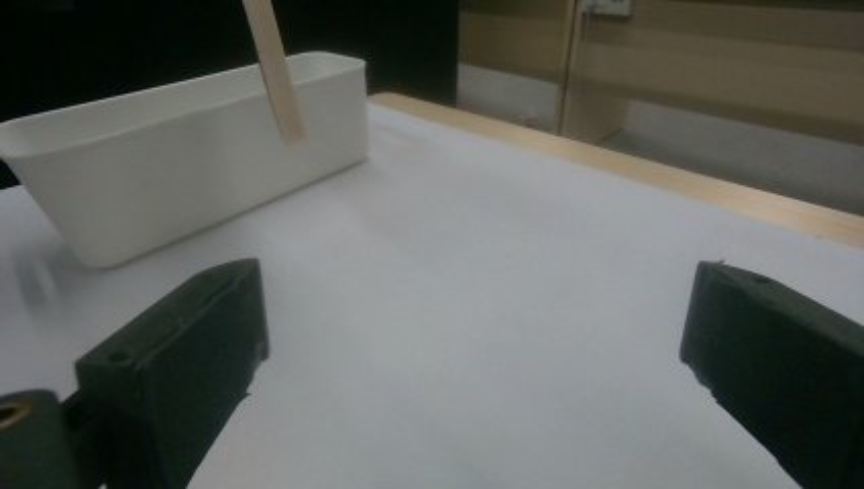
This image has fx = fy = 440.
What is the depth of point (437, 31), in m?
1.44
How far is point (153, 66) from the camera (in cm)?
83.2
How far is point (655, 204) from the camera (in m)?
0.36
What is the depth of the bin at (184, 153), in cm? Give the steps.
True size ≈ 25.6 cm
Edges: (35, 198), (365, 123)
Size in pixels = √((365 − 35)² + (198 − 123)²) = 338 px
Depth = focal length × true size ÷ size in pixels = 440 × 25.6 ÷ 338 = 33.3 cm
